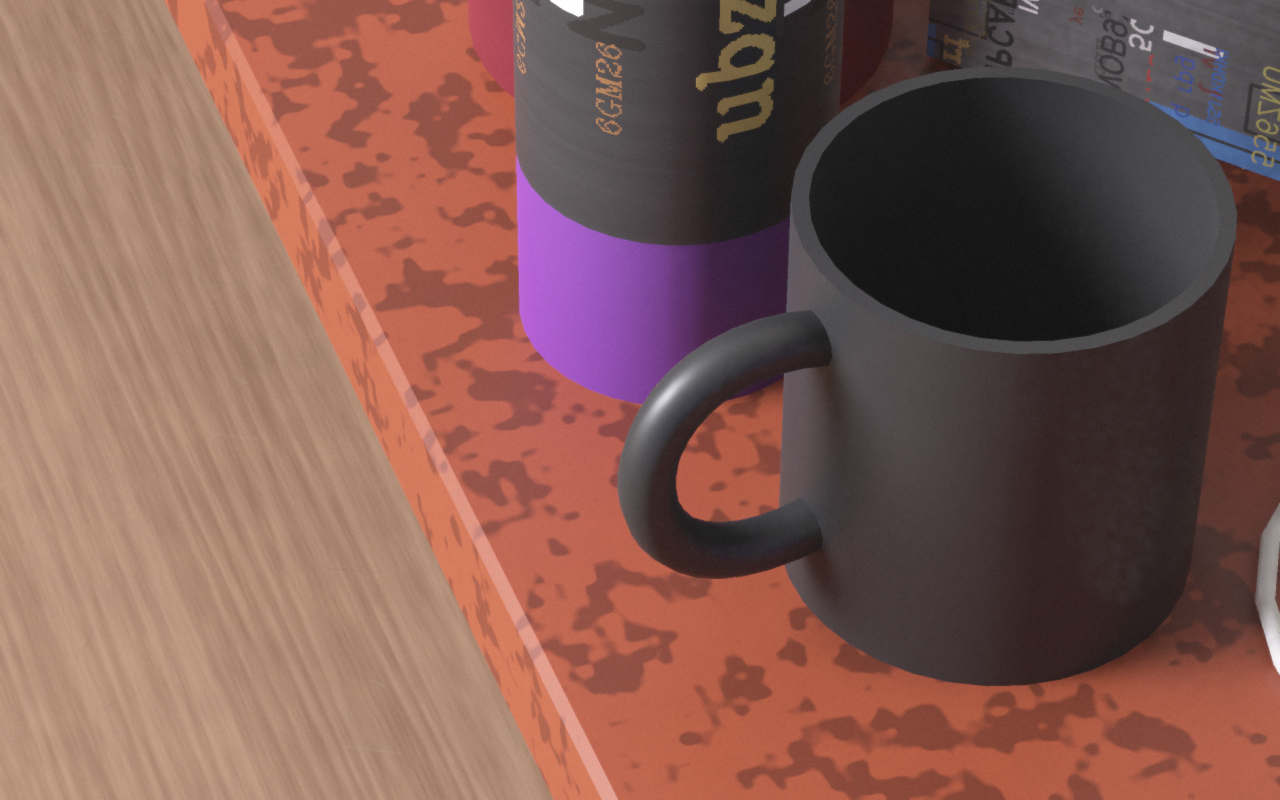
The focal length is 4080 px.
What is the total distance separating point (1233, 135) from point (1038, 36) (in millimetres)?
45

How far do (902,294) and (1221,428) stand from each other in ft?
0.23

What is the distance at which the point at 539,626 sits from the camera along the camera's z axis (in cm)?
72.4

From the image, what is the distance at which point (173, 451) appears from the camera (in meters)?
1.78

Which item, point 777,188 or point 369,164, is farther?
point 369,164

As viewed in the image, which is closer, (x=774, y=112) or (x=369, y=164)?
(x=774, y=112)

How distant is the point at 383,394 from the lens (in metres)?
0.79

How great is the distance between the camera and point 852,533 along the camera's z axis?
0.70 metres

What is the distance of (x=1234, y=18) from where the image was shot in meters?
0.80

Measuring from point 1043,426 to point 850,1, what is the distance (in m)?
0.17

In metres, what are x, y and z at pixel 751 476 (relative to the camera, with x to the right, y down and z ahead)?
(0.021, 0.014, 0.752)

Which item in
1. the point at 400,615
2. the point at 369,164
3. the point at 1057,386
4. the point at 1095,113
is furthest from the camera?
the point at 400,615

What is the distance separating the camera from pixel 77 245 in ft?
6.17

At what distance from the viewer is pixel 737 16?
2.313 feet

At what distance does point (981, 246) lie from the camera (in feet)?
2.42

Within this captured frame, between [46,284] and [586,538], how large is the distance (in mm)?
1154

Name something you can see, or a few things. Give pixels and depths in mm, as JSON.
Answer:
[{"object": "mug", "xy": [962, 440], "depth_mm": 675}]

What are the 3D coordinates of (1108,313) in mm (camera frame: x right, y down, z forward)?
(85, -16, 740)
